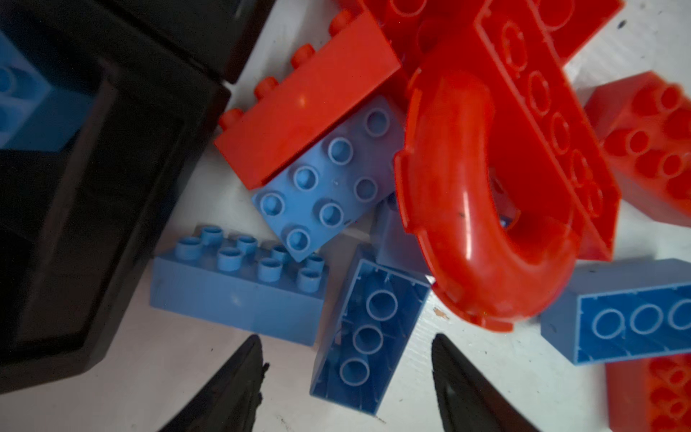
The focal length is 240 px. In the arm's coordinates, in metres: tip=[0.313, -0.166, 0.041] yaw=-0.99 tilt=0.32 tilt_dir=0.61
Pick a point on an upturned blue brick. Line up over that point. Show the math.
Upturned blue brick: pixel (368, 336)
Going straight down, the gripper lands at: (346, 328)
Gap right in the picture ≈ 0.010 m
Gap up in the picture ≈ -0.005 m
Picture right, in the arm's axes = (cos(yaw), sin(yaw)) = (cos(-0.99), sin(-0.99)) = (0.549, -0.836)
Picture up, in the arm's axes = (-sin(yaw), cos(yaw)) = (0.836, 0.549)
Move = gap right * picture right + gap up * picture up = 0.010 * (0.549, -0.836) + (-0.005) * (0.836, 0.549) = (0.001, -0.011) m
Goal = tip + move = (0.313, -0.166) + (0.001, -0.011) = (0.314, -0.177) m
Length of the move = sqrt(0.001^2 + (-0.011)^2) = 0.011 m
Lined up to begin with (within 0.02 m)? 0.011 < 0.02, so yes
